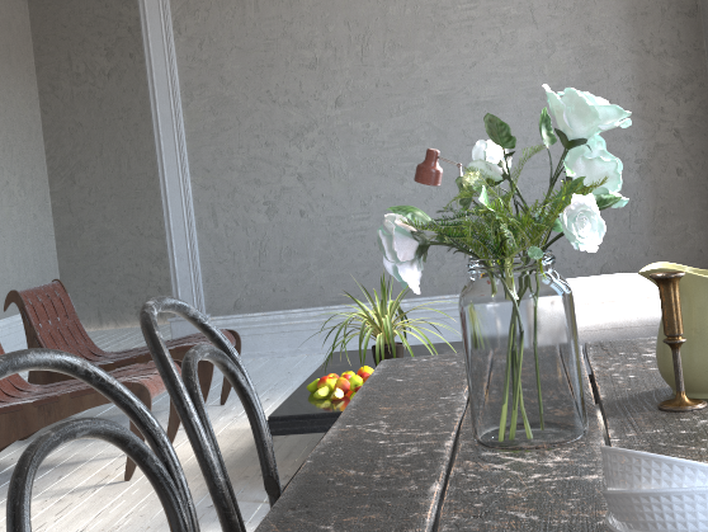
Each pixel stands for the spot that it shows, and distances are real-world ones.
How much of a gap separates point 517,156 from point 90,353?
2749 millimetres

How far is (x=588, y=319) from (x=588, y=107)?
2760 millimetres

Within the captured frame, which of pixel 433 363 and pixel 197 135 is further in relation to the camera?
pixel 197 135

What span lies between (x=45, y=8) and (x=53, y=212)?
1776 millimetres

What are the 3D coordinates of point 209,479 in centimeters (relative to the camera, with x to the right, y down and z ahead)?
(-19, 28, 148)

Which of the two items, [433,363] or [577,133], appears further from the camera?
[433,363]

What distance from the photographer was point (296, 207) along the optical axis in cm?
693

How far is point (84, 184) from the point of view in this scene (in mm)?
9602

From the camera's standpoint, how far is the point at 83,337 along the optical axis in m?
5.69

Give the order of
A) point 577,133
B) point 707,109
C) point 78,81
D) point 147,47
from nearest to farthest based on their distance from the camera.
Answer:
point 577,133, point 707,109, point 147,47, point 78,81

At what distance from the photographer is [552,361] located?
1.28 metres

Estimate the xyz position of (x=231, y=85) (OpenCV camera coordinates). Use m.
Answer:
(-0.76, -1.12, 6.92)

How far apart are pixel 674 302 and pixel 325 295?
18.3ft

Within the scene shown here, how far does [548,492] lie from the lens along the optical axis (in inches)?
44.9

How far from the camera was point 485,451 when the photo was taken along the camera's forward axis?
1.32 metres

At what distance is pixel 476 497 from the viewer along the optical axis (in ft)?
3.78

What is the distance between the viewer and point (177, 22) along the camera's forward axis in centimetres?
694

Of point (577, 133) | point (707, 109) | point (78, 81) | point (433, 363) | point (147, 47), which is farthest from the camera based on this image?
point (78, 81)

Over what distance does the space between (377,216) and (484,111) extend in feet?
2.96

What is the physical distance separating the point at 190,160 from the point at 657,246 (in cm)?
287

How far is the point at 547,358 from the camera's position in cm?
127

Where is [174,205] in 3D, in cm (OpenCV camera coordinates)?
(-113, -38, 703)

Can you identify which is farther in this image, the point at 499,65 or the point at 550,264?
the point at 499,65
